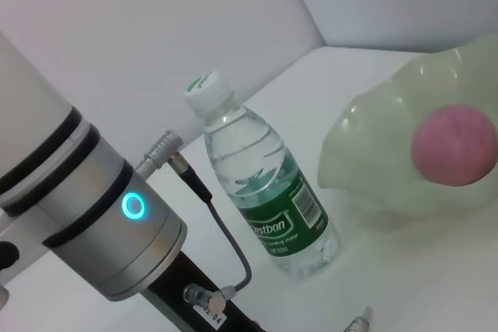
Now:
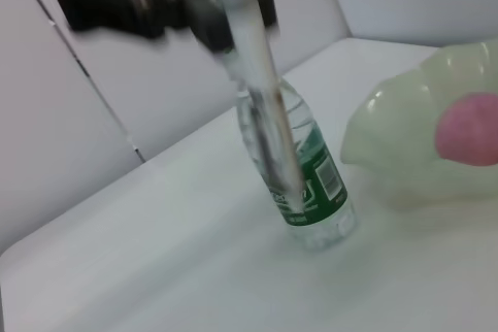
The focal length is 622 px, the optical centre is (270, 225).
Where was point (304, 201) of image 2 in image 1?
[283, 232]
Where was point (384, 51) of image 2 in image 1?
[358, 59]
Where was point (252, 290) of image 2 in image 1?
hidden
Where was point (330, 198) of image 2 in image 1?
[310, 226]
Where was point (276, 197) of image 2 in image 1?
[255, 229]
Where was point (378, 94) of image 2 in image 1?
[353, 110]
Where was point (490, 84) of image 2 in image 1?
[465, 91]
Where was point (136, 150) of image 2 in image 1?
hidden
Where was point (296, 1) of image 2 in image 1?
[266, 15]
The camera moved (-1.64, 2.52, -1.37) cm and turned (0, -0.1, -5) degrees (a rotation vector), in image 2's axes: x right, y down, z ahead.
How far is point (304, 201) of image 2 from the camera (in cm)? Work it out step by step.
Same point in image 1: (283, 232)
Lens distortion: small
Corrected for the turn = (283, 232) rotated by (0, 0.1, 5) degrees = (283, 233)
Parallax in y = 233 - 201 = 32 px
Pixels from centre = 233 - 225 = 8 px
Depth = (focal length * move down - pixels from centre * move ahead) / parallax = (622 * 2.52 - 8 * (-1.37)) / 32 = (1567.44 - (-10.96)) / 32 = 1578.4 / 32 = 49.3 cm
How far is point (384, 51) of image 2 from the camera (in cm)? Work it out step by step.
Same point in image 1: (358, 59)
Lens distortion: small
Corrected for the turn = (358, 59) rotated by (0, 0.1, 5) degrees = (373, 67)
Parallax in y = 67 - 51 = 16 px
Pixels from centre = 67 - 225 = -158 px
Depth = (focal length * move down - pixels from centre * move ahead) / parallax = (622 * 2.52 - (-158) * (-1.37)) / 16 = (1567.44 - 216.46) / 16 = 1350.98 / 16 = 84.4 cm
